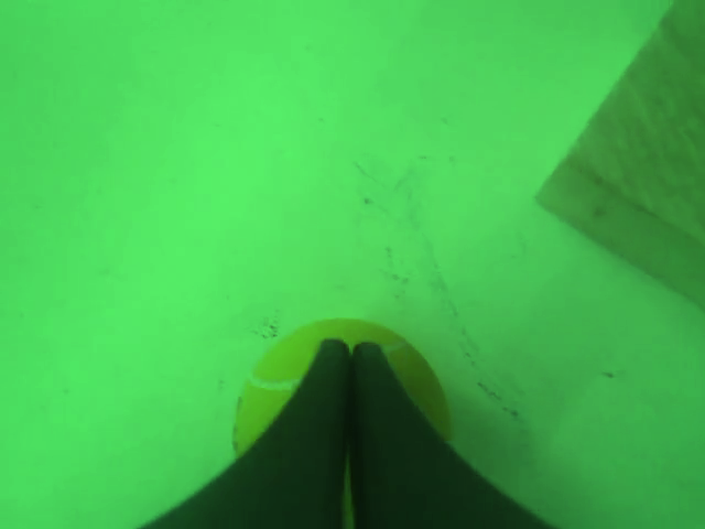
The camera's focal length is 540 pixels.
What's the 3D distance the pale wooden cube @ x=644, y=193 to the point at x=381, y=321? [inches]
3 inches
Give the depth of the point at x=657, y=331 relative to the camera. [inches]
6 inches
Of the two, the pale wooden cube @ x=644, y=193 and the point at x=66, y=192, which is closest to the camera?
the pale wooden cube @ x=644, y=193
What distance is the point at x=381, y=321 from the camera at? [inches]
7 inches
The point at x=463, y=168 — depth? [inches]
6 inches
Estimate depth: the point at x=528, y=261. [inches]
6 inches
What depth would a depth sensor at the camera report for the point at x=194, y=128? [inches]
7 inches
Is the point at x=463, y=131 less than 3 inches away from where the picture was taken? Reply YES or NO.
NO
